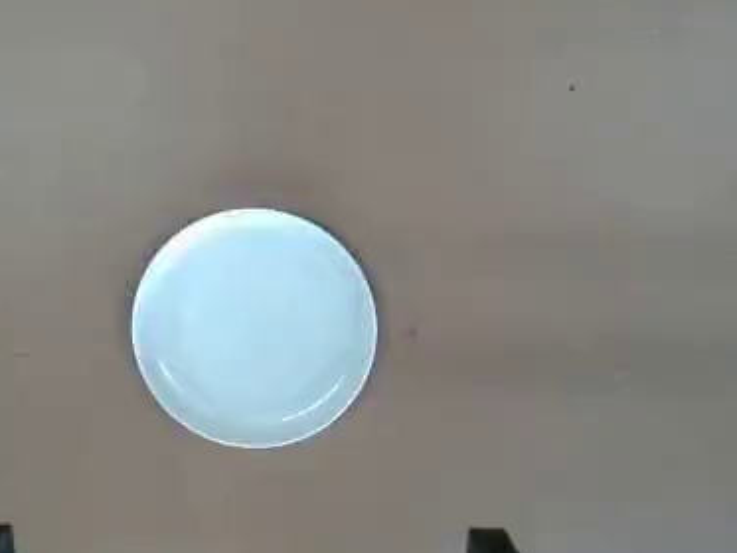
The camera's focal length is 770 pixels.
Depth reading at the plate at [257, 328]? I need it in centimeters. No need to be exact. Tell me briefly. 58 centimetres.
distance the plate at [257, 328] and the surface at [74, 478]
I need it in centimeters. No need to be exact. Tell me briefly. Best guess: 20 centimetres.
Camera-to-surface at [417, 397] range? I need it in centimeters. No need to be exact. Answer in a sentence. It's roughly 61 centimetres from the lens.
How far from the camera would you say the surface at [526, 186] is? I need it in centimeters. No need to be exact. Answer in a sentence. The camera is 59 centimetres from the surface at [526, 186].
